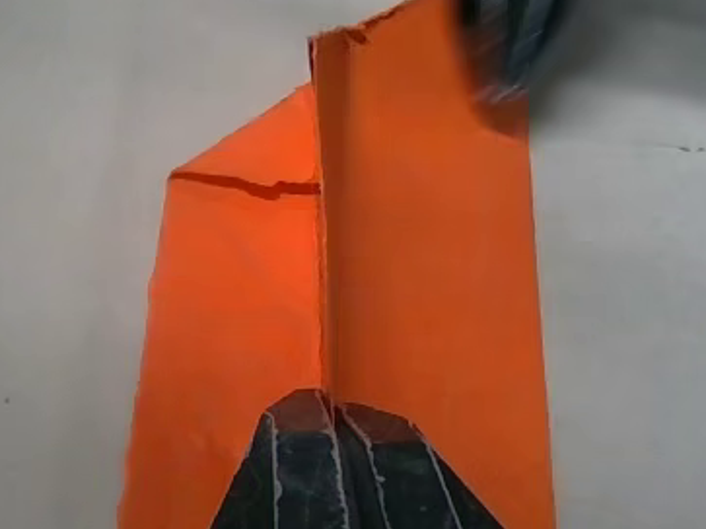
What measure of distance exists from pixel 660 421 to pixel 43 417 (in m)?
0.101

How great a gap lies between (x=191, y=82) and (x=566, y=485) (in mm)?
98

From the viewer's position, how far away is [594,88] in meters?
0.161

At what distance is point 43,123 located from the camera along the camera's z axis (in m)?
0.136

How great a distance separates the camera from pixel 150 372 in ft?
0.382

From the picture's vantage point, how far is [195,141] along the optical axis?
139mm

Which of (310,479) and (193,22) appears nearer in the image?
(310,479)

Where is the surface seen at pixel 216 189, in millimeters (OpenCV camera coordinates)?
(-24, -13, 135)

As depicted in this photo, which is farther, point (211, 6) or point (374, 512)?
point (211, 6)

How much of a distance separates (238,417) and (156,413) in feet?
0.042

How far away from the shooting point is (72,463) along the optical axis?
0.355 ft

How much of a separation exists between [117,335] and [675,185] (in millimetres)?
109

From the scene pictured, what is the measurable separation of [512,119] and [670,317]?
4.7cm

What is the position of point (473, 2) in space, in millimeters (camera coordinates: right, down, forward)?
(22, -48, 147)

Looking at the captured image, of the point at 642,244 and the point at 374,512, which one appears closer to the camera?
the point at 374,512

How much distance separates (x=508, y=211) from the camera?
14.3 centimetres

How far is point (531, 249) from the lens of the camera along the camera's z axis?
0.461 feet

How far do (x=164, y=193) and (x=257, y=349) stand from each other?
3.4 centimetres

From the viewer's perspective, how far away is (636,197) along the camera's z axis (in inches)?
5.96

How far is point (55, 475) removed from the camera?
0.350 ft

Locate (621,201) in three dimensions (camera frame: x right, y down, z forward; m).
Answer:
(0.050, -0.012, 0.150)
